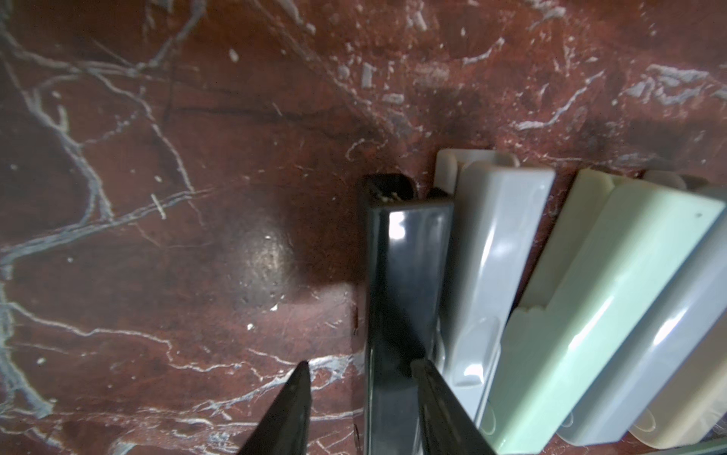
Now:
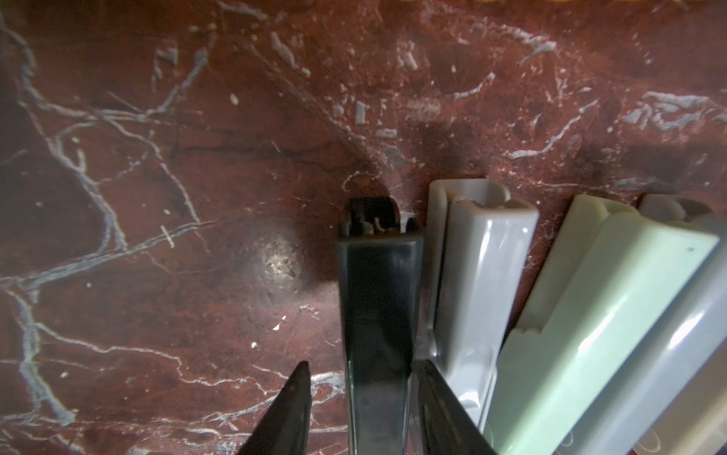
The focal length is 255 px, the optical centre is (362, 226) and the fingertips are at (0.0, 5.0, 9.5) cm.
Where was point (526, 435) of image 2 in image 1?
[525, 420]
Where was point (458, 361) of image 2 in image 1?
[462, 334]
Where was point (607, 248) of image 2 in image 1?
[616, 217]
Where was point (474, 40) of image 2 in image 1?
[484, 1]
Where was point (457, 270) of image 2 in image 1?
[465, 242]
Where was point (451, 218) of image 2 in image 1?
[459, 187]
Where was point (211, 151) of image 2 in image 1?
[208, 112]
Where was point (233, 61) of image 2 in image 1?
[232, 12]
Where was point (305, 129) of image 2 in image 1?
[309, 91]
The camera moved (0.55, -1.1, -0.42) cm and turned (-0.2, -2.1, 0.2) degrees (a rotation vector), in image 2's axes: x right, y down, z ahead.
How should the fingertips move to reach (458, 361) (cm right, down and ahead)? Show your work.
Same point in image 1: (462, 334)
Lens distortion: small, but non-square pixels can throw off triangulation
Depth ≈ 9.4 cm
Right of the camera ≈ 3.5 cm
Down from the camera ≈ 4.7 cm
Offset = (right, down, depth) - fingertips = (3.5, 4.7, 9.4) - (0.0, 5.0, 9.5) = (3.5, -0.3, -0.1) cm
Between the fingers? maybe
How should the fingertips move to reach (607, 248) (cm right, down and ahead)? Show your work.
Same point in image 1: (616, 217)
Lens distortion: small
Corrected for the turn = (616, 217) rotated by (0.2, 2.1, -0.2) degrees = (635, 215)
Shift in y = 215 - 248 = -33 px
Pixels from centre = 215 - 226 = -11 px
Depth = (focal length · move down - pixels from centre · move ahead) / shift = (255 · (-1.1) - (-11) · (-0.42)) / (-33) = (-280.5 - 4.62) / (-33) = -285.12 / (-33) = 8.6 cm
Right of the camera = (x - centre x) · depth / focal length = (607 - 362) · 8.6 / 255 = 8.3 cm
Down from the camera = (y - centre y) · depth / focal length = (248 - 226) · 8.6 / 255 = 0.7 cm
Offset = (right, down, depth) - fingertips = (8.3, 0.7, 8.6) - (0.0, 5.0, 9.5) = (8.3, -4.3, -0.9) cm
Between the fingers? no
